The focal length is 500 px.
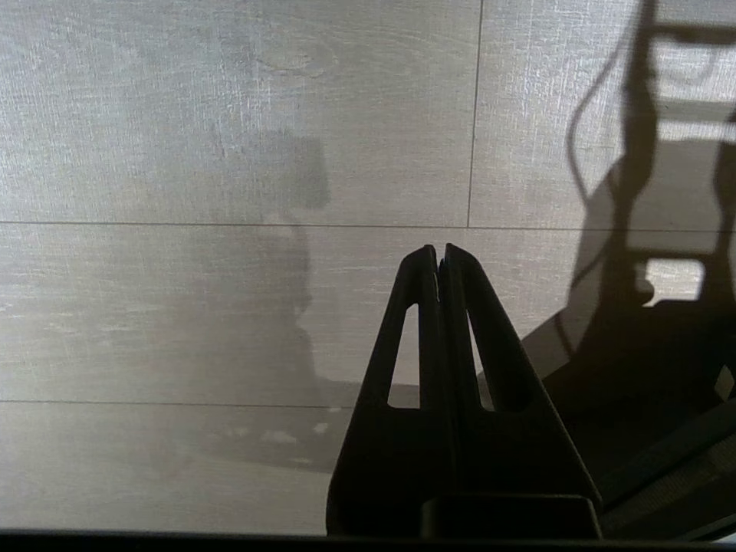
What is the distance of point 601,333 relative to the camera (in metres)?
0.475

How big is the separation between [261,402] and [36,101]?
340 mm

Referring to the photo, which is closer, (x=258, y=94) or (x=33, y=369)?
(x=258, y=94)

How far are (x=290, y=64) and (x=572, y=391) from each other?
1.337ft

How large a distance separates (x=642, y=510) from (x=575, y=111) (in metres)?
0.303

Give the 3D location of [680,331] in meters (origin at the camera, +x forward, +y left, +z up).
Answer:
(0.469, -0.306, -0.054)

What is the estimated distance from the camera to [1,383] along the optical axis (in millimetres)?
546

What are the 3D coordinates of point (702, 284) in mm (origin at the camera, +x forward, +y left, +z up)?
(451, -315, -8)

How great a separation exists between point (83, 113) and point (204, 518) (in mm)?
457

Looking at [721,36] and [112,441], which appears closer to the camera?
[721,36]

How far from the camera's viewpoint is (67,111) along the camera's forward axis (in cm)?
43.7

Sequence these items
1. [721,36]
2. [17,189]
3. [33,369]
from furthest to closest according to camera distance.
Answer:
1. [33,369]
2. [17,189]
3. [721,36]

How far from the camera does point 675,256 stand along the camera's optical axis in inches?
17.46

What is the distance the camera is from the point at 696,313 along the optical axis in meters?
0.462

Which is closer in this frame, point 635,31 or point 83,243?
point 635,31

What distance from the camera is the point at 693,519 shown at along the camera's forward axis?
26.7 centimetres

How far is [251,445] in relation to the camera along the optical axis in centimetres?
55.2

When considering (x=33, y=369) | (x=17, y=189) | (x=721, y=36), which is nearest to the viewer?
(x=721, y=36)

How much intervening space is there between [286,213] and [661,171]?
330mm

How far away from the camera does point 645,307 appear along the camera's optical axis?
0.463m

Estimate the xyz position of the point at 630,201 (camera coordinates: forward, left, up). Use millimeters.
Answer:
(429, -233, 66)

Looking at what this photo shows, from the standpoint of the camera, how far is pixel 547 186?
430 millimetres
